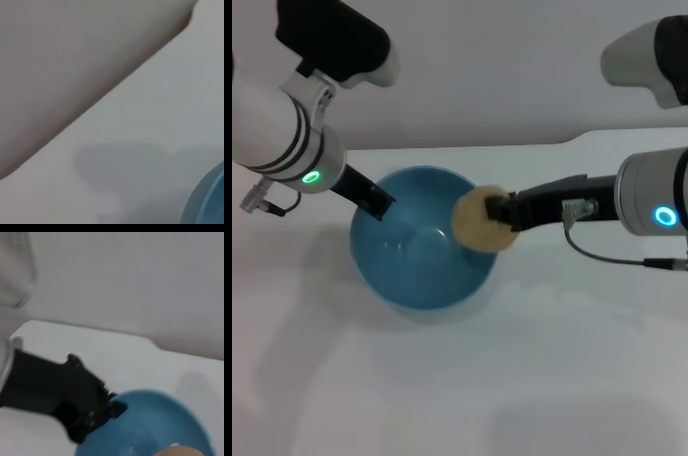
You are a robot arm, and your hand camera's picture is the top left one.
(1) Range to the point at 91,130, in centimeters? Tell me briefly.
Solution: The point at 91,130 appears at a camera distance of 36.1 centimeters.
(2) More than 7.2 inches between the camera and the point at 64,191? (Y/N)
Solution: Y
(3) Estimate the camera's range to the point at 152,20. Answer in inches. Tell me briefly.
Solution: The depth of the point at 152,20 is 16.0 inches.
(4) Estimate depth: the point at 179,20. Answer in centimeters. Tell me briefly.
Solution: The camera is separated from the point at 179,20 by 45.2 centimeters.
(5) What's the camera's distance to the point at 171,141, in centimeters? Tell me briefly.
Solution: Along the camera's viewing axis, the point at 171,141 is 33.6 centimeters out.
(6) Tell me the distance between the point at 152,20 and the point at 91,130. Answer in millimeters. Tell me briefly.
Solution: From the point at 152,20 to the point at 91,130 it is 174 millimeters.
